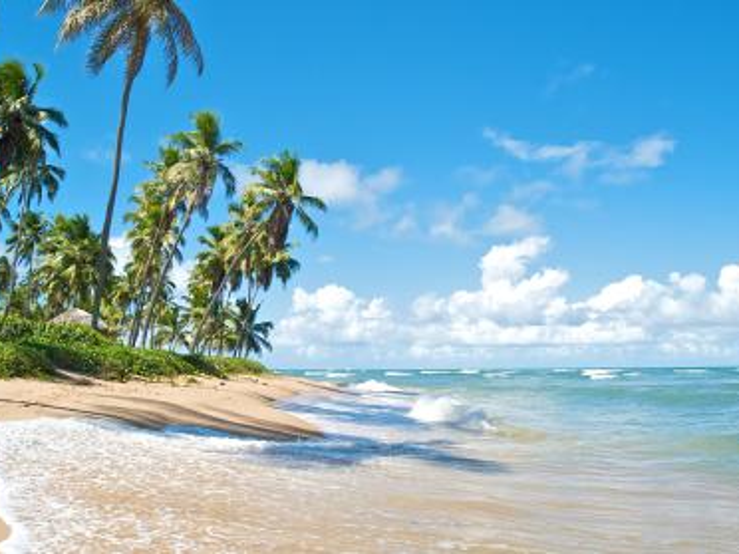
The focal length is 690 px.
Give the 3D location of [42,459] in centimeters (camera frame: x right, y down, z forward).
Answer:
(-311, 174, 657)

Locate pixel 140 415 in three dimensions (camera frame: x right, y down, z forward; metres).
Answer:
(-3.62, 2.19, 10.87)

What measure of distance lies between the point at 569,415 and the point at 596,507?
16452 millimetres

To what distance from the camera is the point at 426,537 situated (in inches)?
216

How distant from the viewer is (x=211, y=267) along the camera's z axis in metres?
46.5

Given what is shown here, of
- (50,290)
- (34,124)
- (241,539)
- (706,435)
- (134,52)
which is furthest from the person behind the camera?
(50,290)

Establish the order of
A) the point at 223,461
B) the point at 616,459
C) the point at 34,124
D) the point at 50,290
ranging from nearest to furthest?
the point at 223,461, the point at 616,459, the point at 34,124, the point at 50,290

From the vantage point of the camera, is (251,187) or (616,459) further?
(251,187)

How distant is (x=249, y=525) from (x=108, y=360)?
1476 centimetres

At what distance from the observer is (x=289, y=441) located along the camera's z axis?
1142cm

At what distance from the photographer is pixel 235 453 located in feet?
28.8

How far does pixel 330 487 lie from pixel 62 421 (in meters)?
3.84

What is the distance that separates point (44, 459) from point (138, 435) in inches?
91.0

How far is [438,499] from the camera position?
7318 mm

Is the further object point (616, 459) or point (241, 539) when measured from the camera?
point (616, 459)

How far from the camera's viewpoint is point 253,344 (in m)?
58.2

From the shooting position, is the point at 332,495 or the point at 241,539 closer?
the point at 241,539

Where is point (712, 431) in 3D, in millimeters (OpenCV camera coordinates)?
(9241, 4181, 18368)

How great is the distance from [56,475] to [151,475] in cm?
87

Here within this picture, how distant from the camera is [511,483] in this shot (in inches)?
360

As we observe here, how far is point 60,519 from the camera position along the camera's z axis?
4773 mm

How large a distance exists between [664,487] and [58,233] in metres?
45.3

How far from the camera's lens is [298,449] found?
10.3 metres
